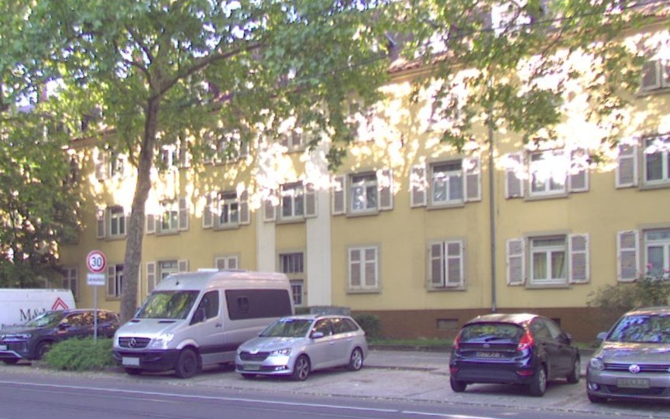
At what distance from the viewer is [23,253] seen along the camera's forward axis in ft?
135

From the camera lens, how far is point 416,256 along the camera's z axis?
1171 inches

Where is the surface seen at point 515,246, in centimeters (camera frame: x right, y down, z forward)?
(606, 130, 2798)

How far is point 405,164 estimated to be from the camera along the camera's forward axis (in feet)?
99.7

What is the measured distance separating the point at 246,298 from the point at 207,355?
228 centimetres

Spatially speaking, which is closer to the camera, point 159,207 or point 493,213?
point 493,213

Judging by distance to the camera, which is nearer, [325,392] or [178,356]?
[325,392]

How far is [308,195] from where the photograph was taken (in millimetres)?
32105

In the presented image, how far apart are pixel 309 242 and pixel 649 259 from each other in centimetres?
1220

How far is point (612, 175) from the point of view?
2683cm

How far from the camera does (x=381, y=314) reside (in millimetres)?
30148

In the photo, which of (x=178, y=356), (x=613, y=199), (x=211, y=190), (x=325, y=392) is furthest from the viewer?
(x=211, y=190)

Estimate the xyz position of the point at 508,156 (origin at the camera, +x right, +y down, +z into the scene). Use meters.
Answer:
(5.85, -1.73, 28.49)

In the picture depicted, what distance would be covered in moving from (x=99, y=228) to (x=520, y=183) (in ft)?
68.2

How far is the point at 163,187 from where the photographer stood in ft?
119

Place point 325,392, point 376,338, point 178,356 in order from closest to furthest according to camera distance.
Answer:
point 325,392, point 178,356, point 376,338

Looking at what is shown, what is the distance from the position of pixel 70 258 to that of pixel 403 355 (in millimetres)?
21410

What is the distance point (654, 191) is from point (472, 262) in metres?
6.04

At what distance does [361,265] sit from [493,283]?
5.13 m

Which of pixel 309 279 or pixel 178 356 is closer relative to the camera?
pixel 178 356

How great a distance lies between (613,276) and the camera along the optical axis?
26423mm

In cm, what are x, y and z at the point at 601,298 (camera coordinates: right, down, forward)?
(843, 286, 2653)

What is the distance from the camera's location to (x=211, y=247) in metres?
34.5
